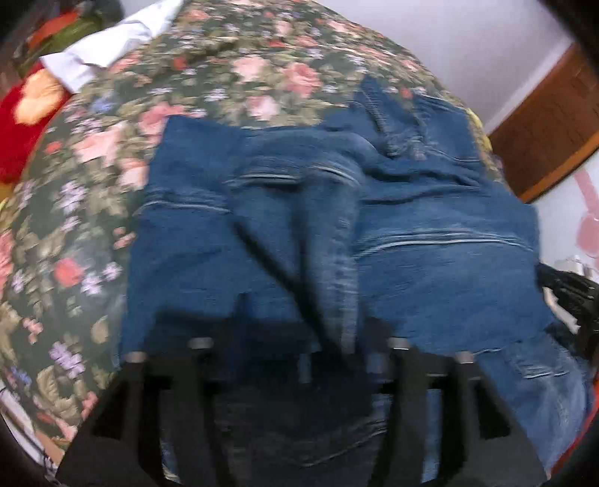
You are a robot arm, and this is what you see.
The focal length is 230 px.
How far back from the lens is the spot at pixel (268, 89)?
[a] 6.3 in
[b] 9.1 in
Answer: [b] 9.1 in
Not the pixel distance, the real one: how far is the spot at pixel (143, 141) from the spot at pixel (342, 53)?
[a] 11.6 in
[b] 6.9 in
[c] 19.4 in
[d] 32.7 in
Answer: [a] 11.6 in
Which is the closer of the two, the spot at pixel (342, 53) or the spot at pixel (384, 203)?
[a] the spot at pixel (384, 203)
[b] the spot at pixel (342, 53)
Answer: [a] the spot at pixel (384, 203)
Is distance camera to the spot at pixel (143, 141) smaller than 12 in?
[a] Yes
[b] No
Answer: [a] Yes
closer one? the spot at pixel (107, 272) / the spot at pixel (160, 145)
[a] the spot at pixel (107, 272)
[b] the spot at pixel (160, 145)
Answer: [a] the spot at pixel (107, 272)
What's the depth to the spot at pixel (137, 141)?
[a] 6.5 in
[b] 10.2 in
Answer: [a] 6.5 in
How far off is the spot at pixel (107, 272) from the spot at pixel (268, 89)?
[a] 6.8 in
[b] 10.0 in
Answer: [b] 10.0 in
